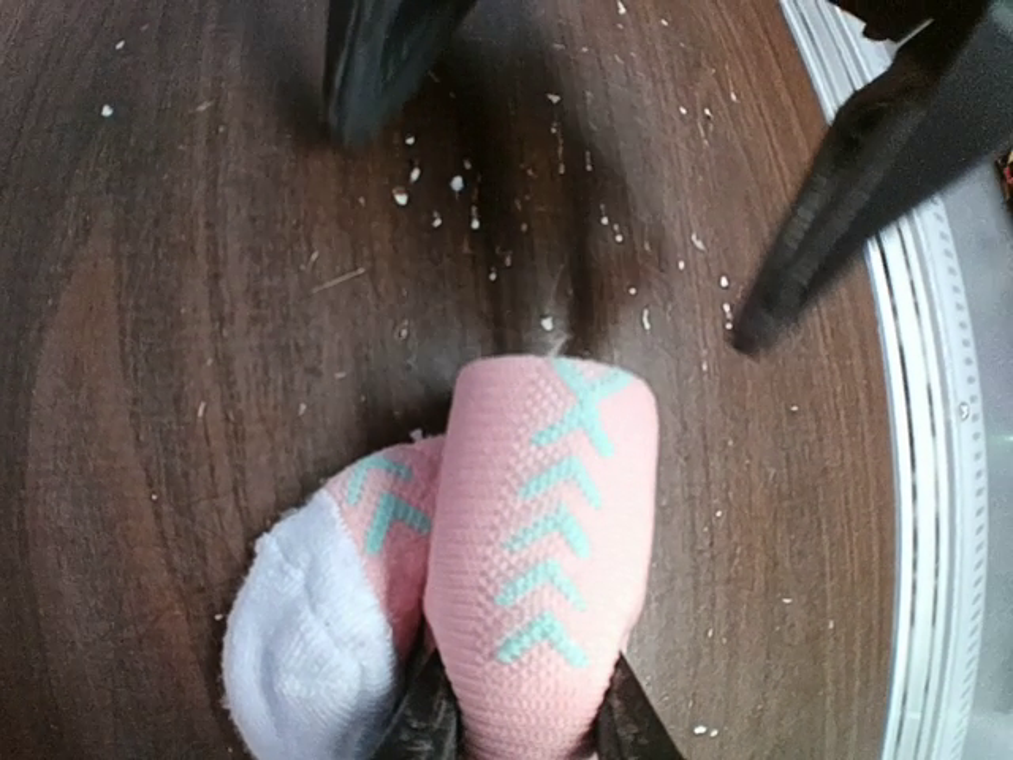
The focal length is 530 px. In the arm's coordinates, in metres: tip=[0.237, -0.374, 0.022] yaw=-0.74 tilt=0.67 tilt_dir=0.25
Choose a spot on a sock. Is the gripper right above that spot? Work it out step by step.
Sock: pixel (543, 526)
Where the gripper would land: (526, 672)
Offset right in the image ≈ -0.008 m, after correcting for the viewing angle (in raw pixels, the point is right of the landing spot)
Offset up in the image ≈ 0.032 m
Image right, in the arm's axes = (cos(yaw), sin(yaw)) = (cos(-0.74), sin(-0.74)) = (0.738, -0.674)
Image up, in the arm's axes = (-sin(yaw), cos(yaw)) = (0.674, 0.738)
Move = offset right * image right + offset up * image up = -0.008 * (0.738, -0.674) + 0.032 * (0.674, 0.738) = (0.016, 0.029) m
New position = tip + move = (0.237, -0.374) + (0.016, 0.029) = (0.253, -0.345) m
Distance to move = sqrt(0.016^2 + 0.029^2) = 0.033 m
Lined up (within 0.02 m)? 0.033 >= 0.02, so no
